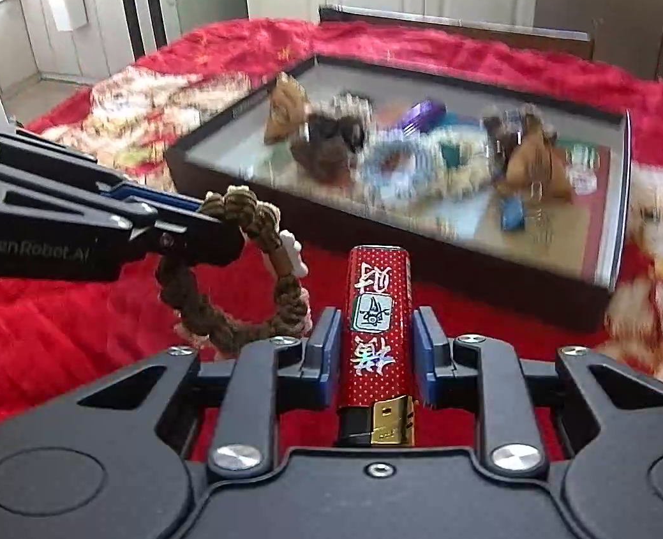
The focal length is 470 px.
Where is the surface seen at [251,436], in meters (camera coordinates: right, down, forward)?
(-0.012, 0.024, 0.066)

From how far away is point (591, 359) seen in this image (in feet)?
0.27

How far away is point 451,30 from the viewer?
647mm

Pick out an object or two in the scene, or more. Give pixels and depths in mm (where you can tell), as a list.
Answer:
- red blanket (62, 324): 272 mm
- red lighter (378, 312): 141 mm
- brown braided bracelet (234, 274)

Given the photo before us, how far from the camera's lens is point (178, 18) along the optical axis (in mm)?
1946

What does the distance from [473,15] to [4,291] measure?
1744 millimetres

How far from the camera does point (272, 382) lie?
81 mm

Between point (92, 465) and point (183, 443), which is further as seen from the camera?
point (183, 443)

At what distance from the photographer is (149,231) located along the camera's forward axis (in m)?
0.15

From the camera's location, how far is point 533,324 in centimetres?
24.3

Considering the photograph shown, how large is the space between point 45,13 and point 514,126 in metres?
3.45

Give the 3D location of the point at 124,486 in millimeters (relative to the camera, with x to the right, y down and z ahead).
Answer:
(-26, 28, 52)

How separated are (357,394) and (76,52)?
10.902 ft

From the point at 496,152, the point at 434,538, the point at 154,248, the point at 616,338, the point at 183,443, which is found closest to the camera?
the point at 434,538

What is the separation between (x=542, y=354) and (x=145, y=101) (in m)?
0.49

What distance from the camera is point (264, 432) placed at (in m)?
0.07

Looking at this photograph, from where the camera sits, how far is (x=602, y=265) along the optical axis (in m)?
0.25

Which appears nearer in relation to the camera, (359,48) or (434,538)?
(434,538)
